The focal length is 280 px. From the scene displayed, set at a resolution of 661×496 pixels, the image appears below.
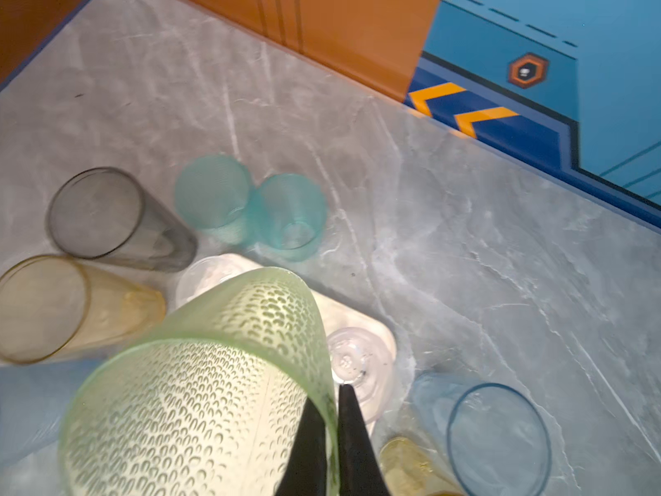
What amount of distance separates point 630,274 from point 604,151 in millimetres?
173

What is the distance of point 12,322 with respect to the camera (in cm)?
24.1

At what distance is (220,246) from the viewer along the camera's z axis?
1.300 ft

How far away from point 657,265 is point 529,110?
0.29 metres

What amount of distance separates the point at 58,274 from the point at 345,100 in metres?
0.42

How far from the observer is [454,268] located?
395 millimetres

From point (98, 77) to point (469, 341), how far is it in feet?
2.24

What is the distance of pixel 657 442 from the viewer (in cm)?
34.9

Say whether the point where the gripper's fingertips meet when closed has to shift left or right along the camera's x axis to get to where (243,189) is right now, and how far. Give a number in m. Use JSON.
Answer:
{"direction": "left", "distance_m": 0.094}

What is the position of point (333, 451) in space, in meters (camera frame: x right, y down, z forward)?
(0.001, 0.050, 0.075)

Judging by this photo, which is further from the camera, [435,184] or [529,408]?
[435,184]

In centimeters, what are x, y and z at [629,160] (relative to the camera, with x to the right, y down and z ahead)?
(41.9, -11.5, 37.6)

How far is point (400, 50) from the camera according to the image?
40.1 cm

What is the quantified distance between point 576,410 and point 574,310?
120mm

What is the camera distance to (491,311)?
38.2 centimetres

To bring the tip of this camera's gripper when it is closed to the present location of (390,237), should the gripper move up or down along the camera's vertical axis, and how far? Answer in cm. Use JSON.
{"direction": "up", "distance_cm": 6.2}

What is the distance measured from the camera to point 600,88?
1.049 ft

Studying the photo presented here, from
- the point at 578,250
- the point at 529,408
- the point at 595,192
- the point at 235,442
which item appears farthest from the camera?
the point at 595,192

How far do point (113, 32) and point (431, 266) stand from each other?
637 millimetres

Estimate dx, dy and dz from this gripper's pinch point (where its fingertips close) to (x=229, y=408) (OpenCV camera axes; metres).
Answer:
(-0.046, 0.018, 0.030)

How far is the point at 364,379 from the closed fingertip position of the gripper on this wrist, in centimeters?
28.3

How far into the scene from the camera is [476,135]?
0.46 m

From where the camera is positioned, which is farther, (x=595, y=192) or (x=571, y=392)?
(x=595, y=192)

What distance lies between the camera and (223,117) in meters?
0.44

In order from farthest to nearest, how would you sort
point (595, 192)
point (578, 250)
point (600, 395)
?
point (595, 192) > point (578, 250) > point (600, 395)

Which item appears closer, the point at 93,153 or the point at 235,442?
the point at 235,442

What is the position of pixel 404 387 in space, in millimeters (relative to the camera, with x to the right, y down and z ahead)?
(94, 166, 358)
